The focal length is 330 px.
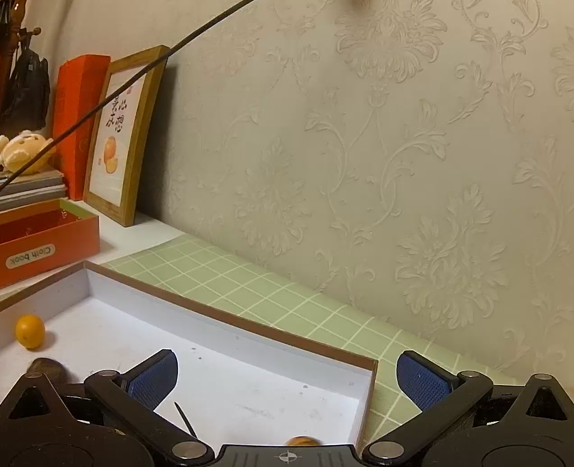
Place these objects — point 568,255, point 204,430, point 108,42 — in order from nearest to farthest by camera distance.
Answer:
point 204,430 < point 568,255 < point 108,42

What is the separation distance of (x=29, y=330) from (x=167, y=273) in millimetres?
208

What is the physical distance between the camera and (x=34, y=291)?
0.27 m

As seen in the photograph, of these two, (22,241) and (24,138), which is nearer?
(22,241)

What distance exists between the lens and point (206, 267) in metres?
0.45

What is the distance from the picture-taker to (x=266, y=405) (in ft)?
0.79

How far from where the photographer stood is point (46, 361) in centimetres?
20.9

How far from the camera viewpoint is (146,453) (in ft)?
0.16

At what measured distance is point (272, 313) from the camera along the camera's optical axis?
0.37 m

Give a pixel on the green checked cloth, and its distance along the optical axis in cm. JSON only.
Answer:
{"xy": [243, 271], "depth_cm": 45.2}

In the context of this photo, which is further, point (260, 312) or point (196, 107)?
point (196, 107)

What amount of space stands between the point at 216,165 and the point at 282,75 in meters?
0.18

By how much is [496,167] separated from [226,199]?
0.40 metres

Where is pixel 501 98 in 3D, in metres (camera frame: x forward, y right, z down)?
(0.285, 0.224, -0.150)

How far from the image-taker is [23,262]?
0.35 m

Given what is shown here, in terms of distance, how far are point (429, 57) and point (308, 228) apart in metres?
0.27

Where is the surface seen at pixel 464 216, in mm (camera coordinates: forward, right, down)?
(335, 194, -23)

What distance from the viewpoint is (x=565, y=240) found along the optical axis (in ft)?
0.87
